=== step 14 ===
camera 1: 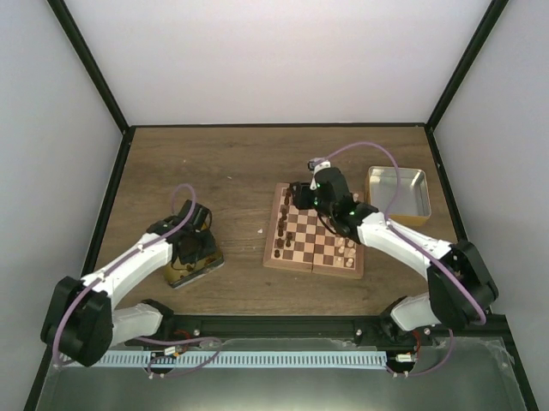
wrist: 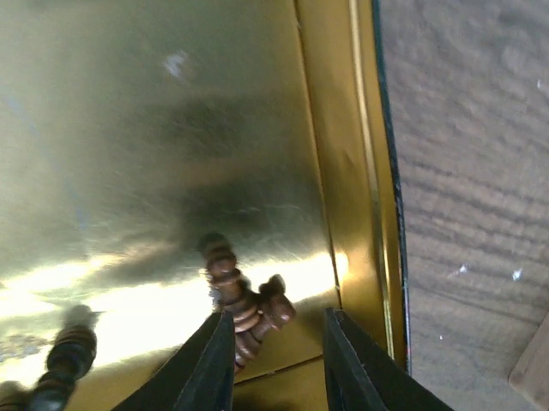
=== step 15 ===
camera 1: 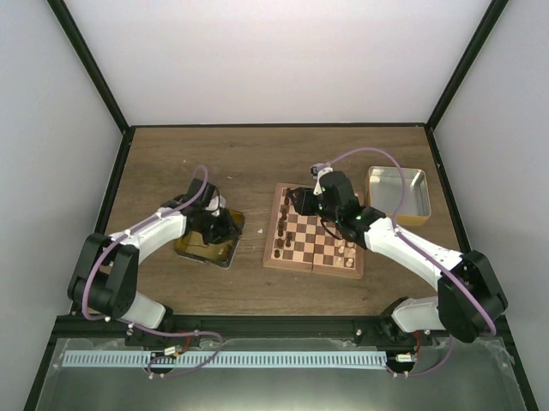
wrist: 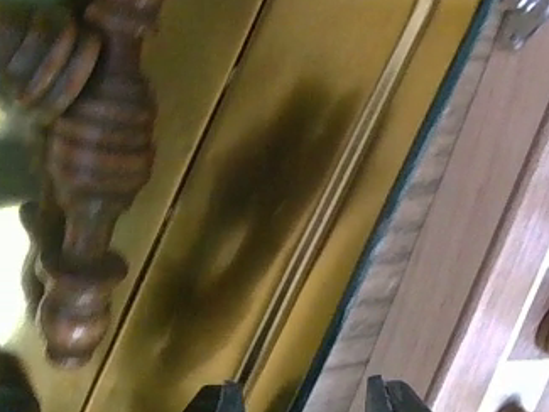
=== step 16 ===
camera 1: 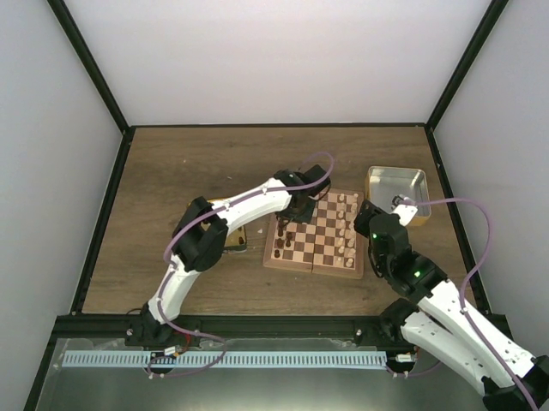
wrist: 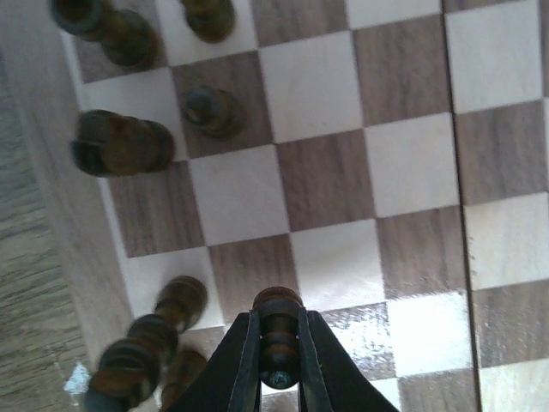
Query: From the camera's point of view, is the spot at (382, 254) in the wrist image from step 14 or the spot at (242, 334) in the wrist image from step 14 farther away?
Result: the spot at (242, 334) in the wrist image from step 14
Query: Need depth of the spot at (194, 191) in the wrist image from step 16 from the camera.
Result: 116 mm
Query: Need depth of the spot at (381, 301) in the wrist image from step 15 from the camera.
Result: 185 mm
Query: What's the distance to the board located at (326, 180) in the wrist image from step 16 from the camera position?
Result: 114 mm
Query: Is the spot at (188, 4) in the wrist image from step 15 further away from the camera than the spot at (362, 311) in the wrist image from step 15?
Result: no
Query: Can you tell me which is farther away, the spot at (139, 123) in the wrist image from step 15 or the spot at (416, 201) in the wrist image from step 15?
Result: the spot at (416, 201) in the wrist image from step 15
